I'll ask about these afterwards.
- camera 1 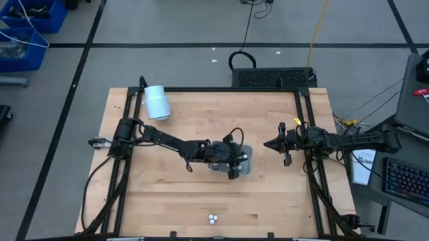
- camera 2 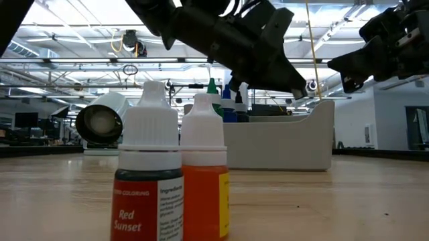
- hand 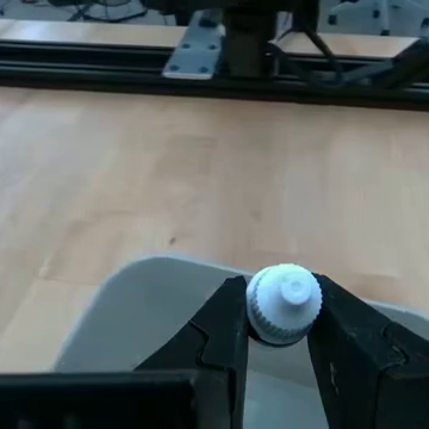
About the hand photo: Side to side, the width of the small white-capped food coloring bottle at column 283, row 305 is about 17 mm.
